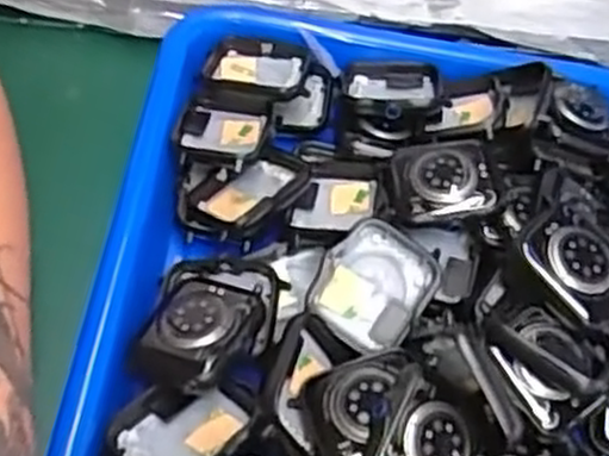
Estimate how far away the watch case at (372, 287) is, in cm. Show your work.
Edge pixels: (406, 236), (336, 338)
Actual size ≈ 4.5 cm
Size in pixels = √((406 − 336)² + (338 − 236)²) = 124 px
Focal length ≈ 890 px
Depth = focal length × actual size ÷ size in pixels = 890 × 4.5 ÷ 124 = 32.3 cm
